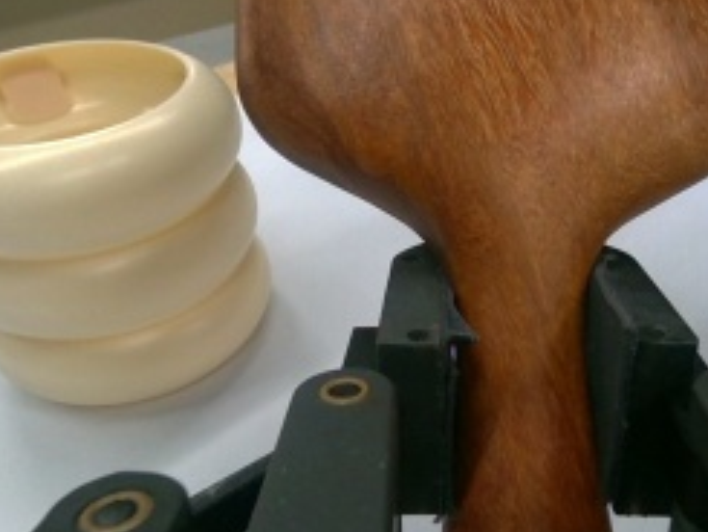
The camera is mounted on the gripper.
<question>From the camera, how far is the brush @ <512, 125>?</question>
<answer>Roughly 7.7 cm from the viewpoint.</answer>
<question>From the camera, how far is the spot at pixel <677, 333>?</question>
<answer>Roughly 6.3 cm from the viewpoint.</answer>
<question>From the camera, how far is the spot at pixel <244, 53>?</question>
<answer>Roughly 8.9 cm from the viewpoint.</answer>
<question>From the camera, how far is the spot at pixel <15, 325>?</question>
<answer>Roughly 21.0 cm from the viewpoint.</answer>
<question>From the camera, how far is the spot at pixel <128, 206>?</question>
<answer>Roughly 18.9 cm from the viewpoint.</answer>
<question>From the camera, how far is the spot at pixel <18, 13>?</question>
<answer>Roughly 134.3 cm from the viewpoint.</answer>
